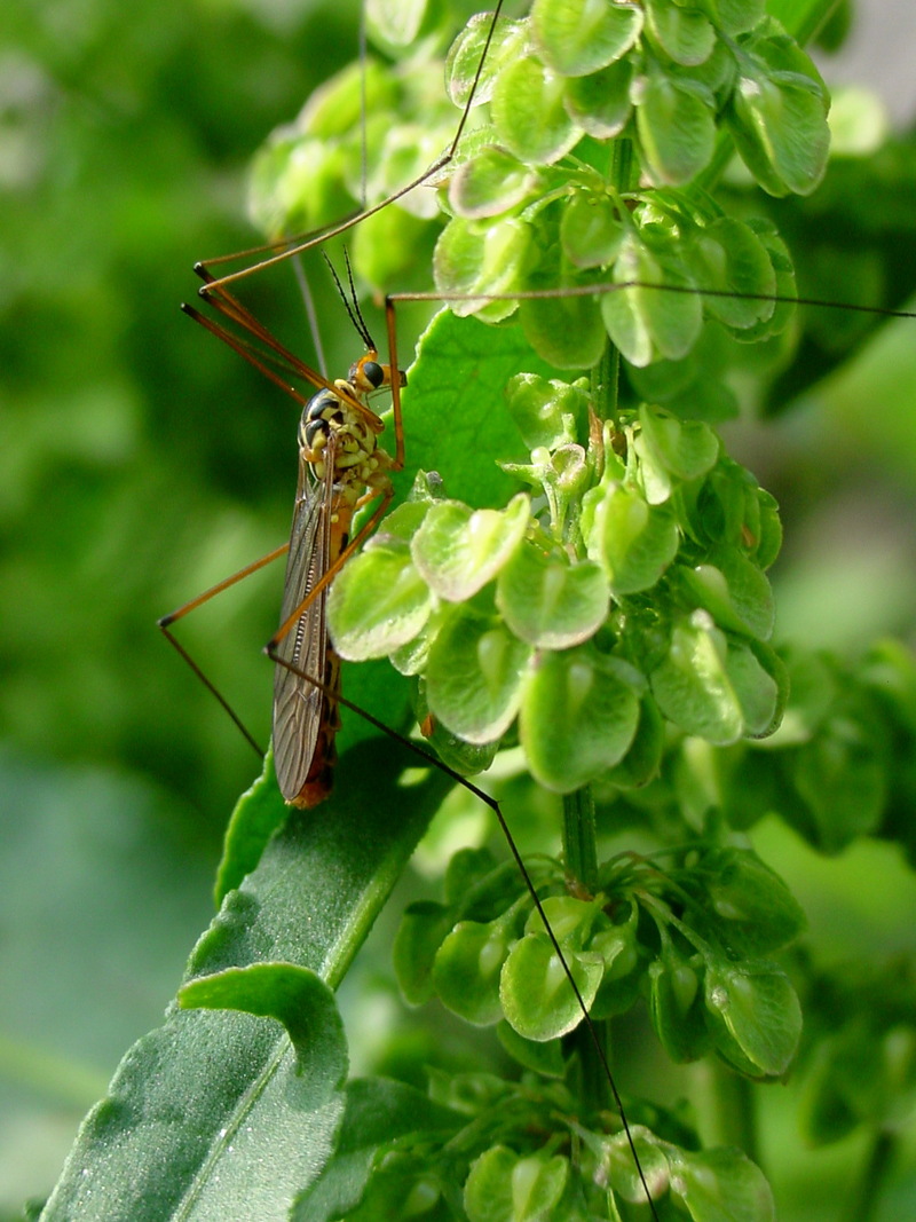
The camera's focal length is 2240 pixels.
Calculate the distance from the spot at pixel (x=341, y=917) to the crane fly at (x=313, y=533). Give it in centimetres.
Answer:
2.3 cm.
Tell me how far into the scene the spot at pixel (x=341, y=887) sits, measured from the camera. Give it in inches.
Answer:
2.8 in.
